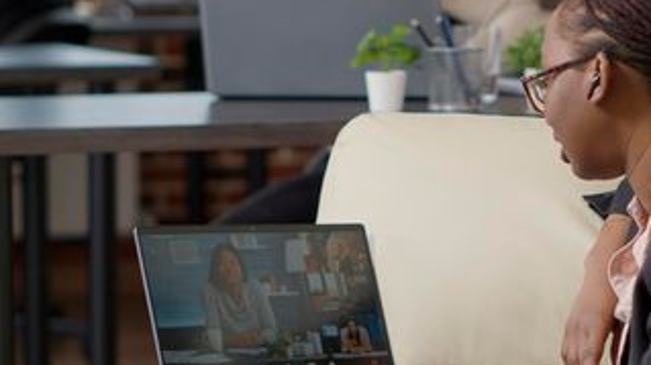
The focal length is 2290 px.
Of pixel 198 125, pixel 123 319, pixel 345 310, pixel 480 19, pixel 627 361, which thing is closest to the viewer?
pixel 627 361

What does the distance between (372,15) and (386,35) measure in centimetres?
9

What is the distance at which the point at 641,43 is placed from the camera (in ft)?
7.64

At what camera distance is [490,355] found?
2.86 m

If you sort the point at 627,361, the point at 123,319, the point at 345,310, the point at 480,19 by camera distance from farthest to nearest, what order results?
the point at 123,319 > the point at 480,19 > the point at 345,310 > the point at 627,361

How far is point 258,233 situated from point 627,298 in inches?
18.1

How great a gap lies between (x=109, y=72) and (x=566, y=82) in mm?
2790

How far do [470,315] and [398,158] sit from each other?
0.82 ft

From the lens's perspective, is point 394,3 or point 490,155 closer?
point 490,155

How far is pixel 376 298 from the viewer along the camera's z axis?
2767 millimetres

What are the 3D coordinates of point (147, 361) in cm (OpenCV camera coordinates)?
(-46, 47, 601)

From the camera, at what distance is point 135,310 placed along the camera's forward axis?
22.2 feet

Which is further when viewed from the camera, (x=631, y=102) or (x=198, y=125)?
(x=198, y=125)

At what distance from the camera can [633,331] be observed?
7.45 ft

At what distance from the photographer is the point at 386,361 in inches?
109

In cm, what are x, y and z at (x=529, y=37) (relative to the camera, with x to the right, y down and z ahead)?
(35, -25, 389)

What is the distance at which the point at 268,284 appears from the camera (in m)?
2.69

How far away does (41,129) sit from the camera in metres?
3.51

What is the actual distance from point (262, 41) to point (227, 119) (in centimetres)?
33

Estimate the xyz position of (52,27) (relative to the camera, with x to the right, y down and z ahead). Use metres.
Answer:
(-0.70, -0.40, 5.91)

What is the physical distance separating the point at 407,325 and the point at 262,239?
0.90ft

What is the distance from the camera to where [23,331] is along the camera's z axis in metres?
5.90
